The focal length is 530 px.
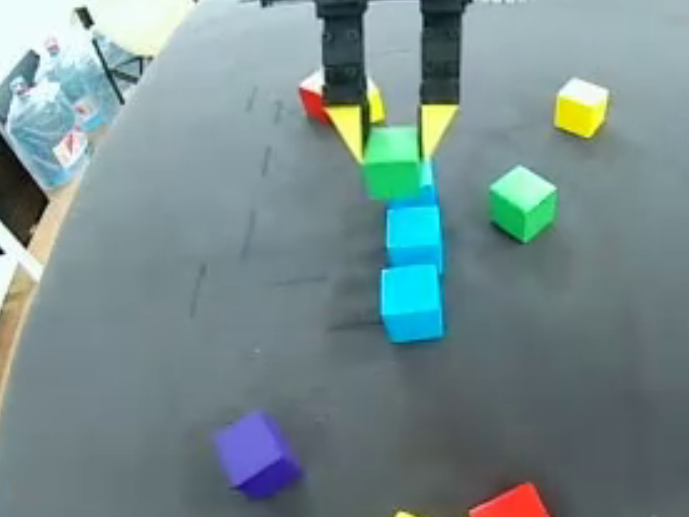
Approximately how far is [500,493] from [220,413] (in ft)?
0.539

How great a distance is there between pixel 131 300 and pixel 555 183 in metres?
0.313

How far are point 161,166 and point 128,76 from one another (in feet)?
5.232

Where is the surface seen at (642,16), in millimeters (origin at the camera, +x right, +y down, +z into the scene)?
(301, -286, 472)

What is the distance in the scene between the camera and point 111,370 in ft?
1.103

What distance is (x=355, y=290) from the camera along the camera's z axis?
1.054 feet

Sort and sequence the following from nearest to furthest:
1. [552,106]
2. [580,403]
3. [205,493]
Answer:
[580,403] < [205,493] < [552,106]

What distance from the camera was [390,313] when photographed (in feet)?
0.888

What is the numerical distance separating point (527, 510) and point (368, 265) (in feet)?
0.595

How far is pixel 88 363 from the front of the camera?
34.6cm

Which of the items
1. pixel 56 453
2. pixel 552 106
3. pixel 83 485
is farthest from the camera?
pixel 552 106

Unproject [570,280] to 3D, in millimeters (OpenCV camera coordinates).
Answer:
(132, 11, 289)

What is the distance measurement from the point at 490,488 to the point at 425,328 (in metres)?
0.091

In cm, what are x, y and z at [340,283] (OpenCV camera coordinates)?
(-0.2, 1.5, 32.8)

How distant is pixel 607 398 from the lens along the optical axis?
0.239 m

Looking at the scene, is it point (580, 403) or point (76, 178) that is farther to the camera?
point (76, 178)

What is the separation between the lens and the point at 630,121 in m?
0.365

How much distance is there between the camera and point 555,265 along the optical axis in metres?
0.297

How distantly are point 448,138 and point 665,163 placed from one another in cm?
16.4

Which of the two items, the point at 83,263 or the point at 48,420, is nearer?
the point at 48,420

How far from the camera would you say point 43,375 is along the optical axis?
0.354 metres

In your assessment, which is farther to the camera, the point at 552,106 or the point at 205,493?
the point at 552,106

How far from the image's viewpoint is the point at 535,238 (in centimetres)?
31.3
